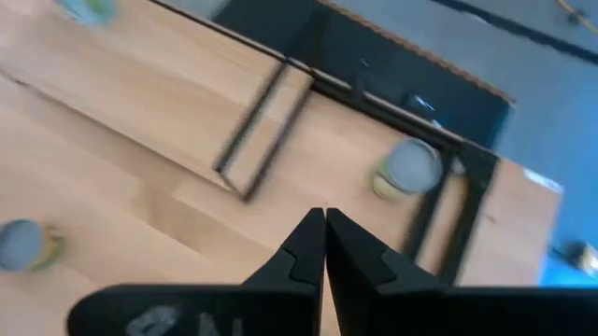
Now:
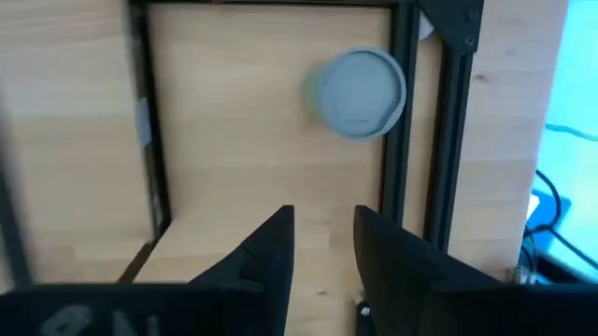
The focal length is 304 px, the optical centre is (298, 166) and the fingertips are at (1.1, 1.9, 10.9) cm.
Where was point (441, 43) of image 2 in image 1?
[468, 180]
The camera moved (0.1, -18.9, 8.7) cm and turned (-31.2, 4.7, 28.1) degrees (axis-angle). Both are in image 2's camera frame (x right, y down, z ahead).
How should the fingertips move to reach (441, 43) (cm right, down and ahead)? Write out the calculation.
Match in image 1: (468, 180)
Lens distortion: small
Corrected for the turn = (468, 180) rotated by (31.2, -4.7, -28.1) degrees = (409, -86)
Shift in y = -86 - 43 = -129 px
Pixels from centre = -86 - 166 = -252 px
Depth = (focal length * move down - pixels from centre * move ahead) / shift = (304 * (-18.9) - (-252) * 8.7) / (-129) = (-5745.6 - (-2192.4)) / (-129) = -3553.2 / (-129) = 27.5 cm
Right of the camera ~ 13.2 cm
Down from the camera ~ -11.3 cm
From the fingertips = (right, down, depth) - fingertips = (13.2, -11.3, 27.5) - (1.1, 1.9, 10.9) = (12.1, -13.2, 16.6) cm
Between the fingers? no
